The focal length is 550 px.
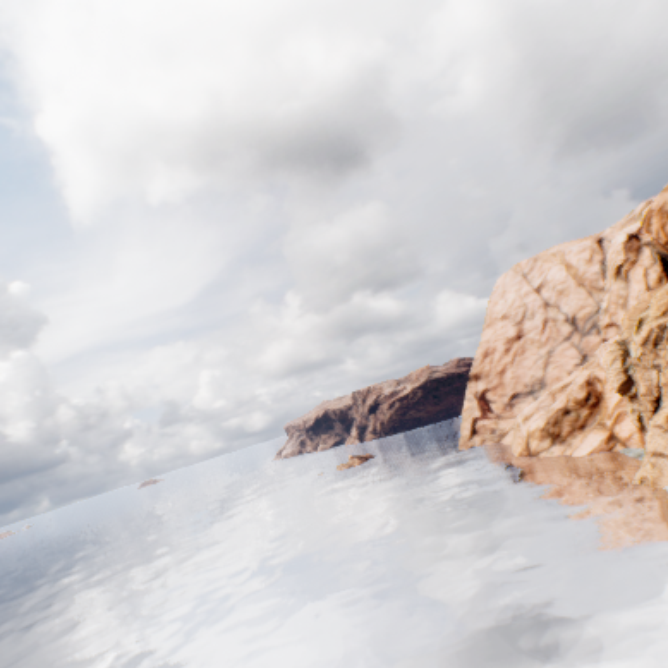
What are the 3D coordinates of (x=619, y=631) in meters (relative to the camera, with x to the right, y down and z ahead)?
(12.68, 13.59, 25.16)

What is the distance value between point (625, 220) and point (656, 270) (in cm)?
1983

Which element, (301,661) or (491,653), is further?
(301,661)

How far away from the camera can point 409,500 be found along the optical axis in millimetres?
64882

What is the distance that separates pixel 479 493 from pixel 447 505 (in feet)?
12.6

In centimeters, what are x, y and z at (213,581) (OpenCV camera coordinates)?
(-1255, 2575, 5320)

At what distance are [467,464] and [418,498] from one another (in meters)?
15.1

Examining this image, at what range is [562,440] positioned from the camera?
66968mm

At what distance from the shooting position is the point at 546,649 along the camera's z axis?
25.0 meters

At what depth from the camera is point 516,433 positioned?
7524cm

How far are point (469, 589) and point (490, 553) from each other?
19.7 ft

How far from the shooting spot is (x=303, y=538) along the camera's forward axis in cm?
6102

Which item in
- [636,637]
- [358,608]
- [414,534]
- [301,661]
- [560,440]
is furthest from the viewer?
[560,440]

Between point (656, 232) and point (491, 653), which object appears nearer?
point (491, 653)

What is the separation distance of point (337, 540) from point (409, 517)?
7820mm

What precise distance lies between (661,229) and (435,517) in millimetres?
40919

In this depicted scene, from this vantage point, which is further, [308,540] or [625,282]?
[625,282]

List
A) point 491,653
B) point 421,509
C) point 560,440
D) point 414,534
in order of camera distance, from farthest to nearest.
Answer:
point 560,440
point 421,509
point 414,534
point 491,653

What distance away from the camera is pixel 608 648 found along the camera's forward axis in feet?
78.7

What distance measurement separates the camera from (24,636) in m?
52.2

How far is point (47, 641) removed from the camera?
48091mm

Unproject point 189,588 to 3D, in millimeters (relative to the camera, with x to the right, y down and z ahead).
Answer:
(-15102, 26595, 53150)

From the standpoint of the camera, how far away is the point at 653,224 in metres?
67.4
